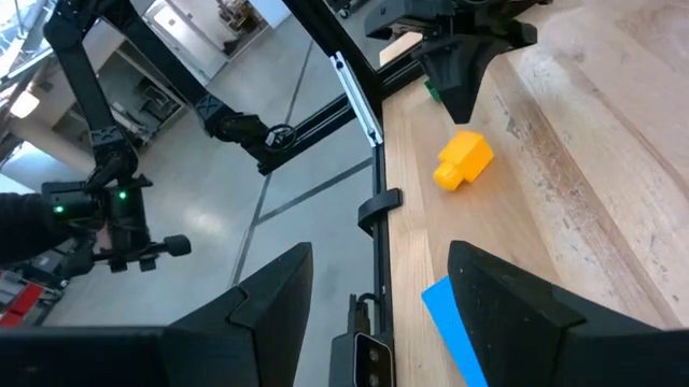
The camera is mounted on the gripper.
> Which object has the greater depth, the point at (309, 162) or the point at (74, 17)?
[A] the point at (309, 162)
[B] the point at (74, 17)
A
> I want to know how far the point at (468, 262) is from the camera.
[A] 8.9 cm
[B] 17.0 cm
A
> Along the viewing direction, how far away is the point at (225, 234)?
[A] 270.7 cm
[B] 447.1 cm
A
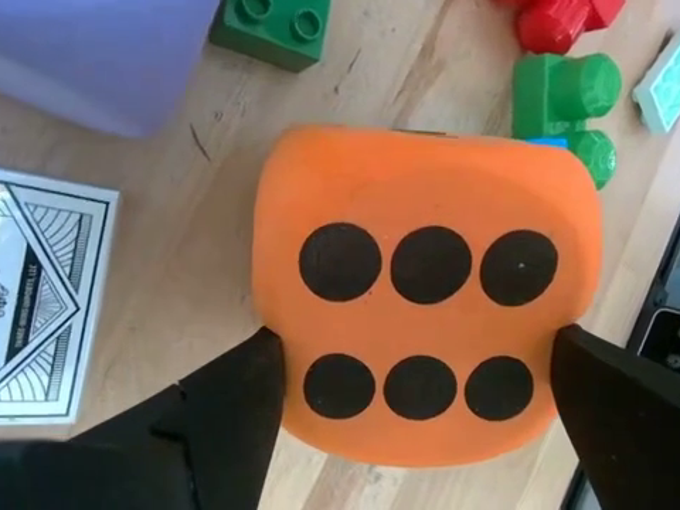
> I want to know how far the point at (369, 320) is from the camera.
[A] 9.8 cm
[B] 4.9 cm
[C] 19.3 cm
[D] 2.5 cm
A
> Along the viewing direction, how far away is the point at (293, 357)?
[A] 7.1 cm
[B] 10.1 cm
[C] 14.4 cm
B
